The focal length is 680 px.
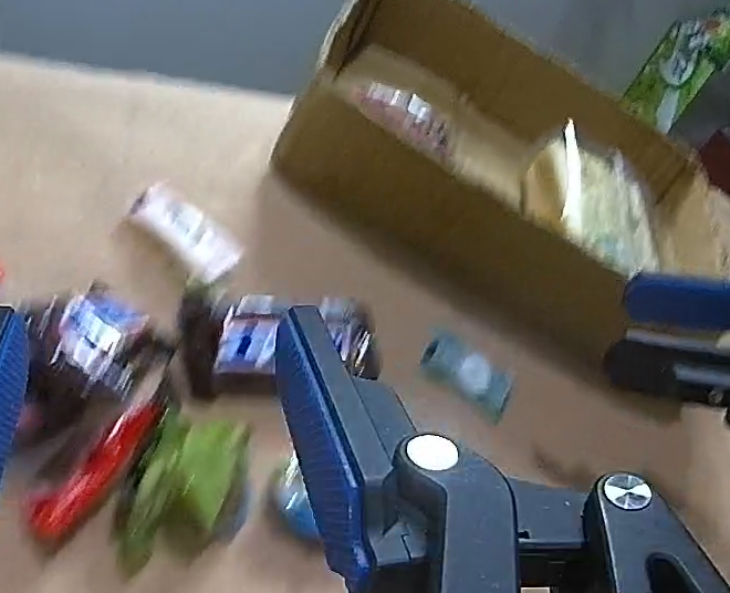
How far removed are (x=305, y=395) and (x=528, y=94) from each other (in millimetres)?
377

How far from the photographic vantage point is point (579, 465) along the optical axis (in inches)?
12.43

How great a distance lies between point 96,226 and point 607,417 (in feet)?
0.890

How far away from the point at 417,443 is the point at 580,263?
0.776ft

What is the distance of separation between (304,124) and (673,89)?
87.8 centimetres

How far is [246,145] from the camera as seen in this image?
329 millimetres

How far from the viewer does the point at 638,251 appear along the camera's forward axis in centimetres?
36.6

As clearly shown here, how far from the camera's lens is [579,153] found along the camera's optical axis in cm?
38.2

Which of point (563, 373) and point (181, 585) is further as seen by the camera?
point (563, 373)

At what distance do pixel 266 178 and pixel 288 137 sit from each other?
0.94 inches

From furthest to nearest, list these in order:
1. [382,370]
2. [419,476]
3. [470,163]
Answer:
[470,163] > [382,370] > [419,476]

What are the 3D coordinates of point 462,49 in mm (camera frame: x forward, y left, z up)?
(422, -69, 155)

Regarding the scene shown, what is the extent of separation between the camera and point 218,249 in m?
0.265

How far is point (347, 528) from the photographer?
0.269ft

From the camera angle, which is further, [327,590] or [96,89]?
[96,89]

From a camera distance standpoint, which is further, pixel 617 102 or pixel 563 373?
pixel 617 102

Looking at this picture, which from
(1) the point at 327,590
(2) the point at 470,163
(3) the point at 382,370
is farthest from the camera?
(2) the point at 470,163

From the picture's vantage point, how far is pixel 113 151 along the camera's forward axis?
285 millimetres

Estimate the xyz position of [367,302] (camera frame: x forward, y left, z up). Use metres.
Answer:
(0.308, -0.001, -0.003)

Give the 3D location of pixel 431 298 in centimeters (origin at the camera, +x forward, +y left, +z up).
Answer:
(33.0, -3.3, -0.2)

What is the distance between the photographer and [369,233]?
0.334 m

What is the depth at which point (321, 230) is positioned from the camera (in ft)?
1.048

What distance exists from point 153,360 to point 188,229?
0.064 m
